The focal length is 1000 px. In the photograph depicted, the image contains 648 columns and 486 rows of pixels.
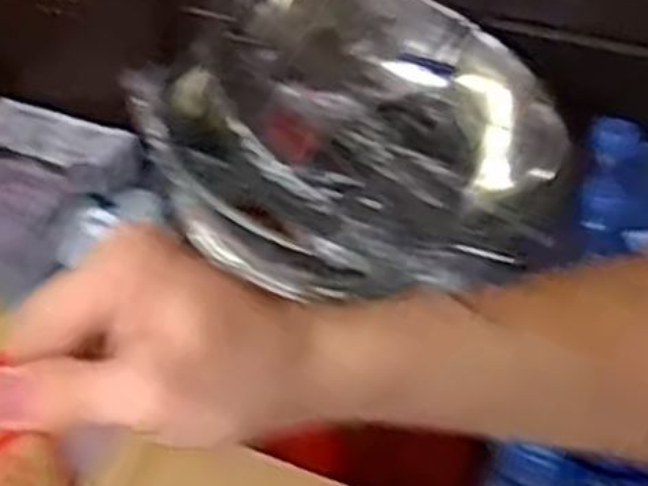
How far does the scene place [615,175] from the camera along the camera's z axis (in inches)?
41.76

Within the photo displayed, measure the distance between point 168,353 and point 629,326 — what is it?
0.167 meters

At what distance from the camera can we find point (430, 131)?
0.997 metres

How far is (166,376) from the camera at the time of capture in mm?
319

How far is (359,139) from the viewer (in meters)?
0.908

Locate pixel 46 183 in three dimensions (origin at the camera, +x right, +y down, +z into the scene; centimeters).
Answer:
(-37.7, -7.9, 132.7)

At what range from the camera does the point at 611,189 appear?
3.317ft

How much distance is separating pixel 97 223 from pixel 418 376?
98.6 centimetres

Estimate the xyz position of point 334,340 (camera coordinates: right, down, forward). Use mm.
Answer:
(2, 32, 353)

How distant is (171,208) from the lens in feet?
3.305

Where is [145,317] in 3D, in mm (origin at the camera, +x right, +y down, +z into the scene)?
(-60, 25, 333)

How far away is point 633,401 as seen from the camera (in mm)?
389

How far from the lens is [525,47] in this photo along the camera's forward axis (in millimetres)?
1131

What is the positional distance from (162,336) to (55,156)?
3.601 feet

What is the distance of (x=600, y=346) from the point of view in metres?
0.384
